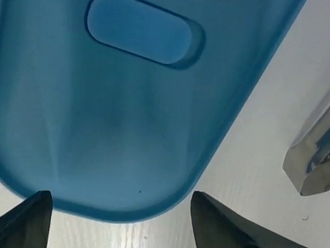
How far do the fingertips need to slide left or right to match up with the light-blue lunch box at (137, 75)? That's 0.7 centimeters to the right.
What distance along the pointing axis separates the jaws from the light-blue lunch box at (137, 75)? Approx. 2.9 centimeters.
